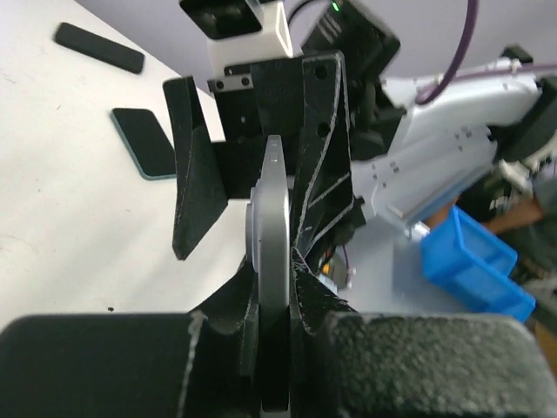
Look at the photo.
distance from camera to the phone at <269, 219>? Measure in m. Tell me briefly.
The camera is 0.090 meters from the phone at <269, 219>.
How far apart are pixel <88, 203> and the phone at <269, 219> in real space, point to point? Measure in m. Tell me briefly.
About 0.411 meters apart.
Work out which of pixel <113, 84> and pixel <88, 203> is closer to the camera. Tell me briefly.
Pixel <88, 203>.
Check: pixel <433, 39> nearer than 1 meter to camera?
Yes.
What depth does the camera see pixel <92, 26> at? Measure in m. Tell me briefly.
The camera is 0.660 meters from pixel <92, 26>.
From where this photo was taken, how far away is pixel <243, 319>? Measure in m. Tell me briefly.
Maybe 0.074 meters.
